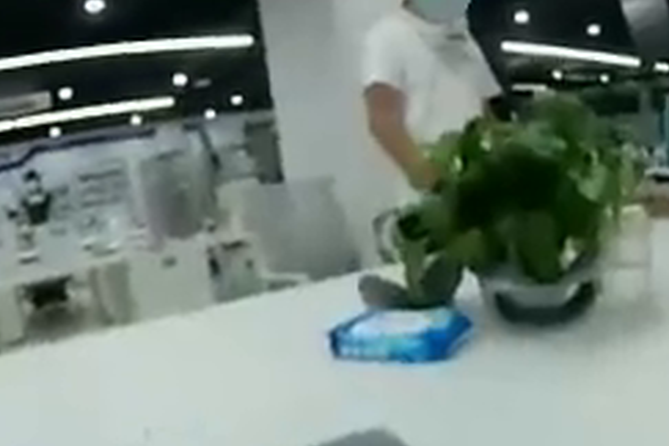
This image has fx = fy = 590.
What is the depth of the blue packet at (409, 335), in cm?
77.0
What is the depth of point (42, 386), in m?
0.82
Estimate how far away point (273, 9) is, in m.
4.29
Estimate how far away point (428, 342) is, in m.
0.69
